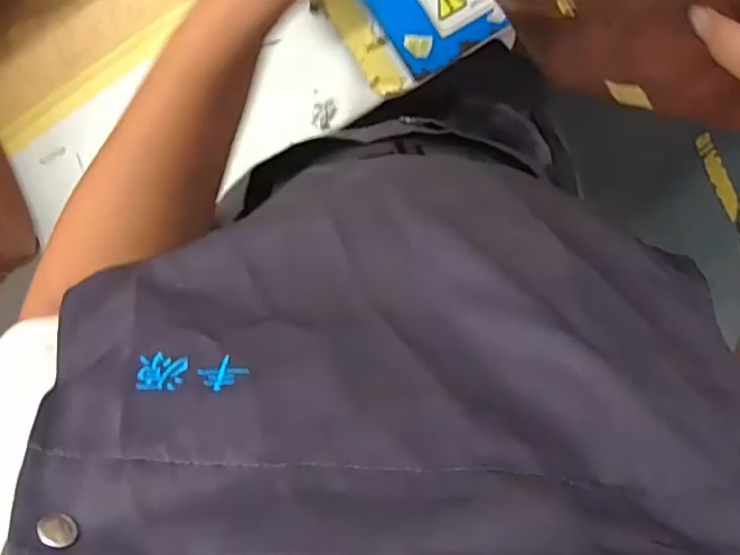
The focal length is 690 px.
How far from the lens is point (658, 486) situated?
20.3 centimetres

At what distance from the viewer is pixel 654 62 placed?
13.65 inches

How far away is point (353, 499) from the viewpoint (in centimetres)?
19.0

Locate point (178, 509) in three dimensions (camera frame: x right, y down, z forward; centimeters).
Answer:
(-5.4, 6.9, 18.8)

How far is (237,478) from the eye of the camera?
0.650 ft

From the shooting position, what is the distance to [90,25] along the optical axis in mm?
506

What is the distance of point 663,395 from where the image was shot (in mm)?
229

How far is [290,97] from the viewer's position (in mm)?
526

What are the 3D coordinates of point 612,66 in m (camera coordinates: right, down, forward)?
(0.143, -0.119, 0.371)

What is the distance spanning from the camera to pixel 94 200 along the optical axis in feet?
1.091

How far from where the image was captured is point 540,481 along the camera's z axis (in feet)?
0.638
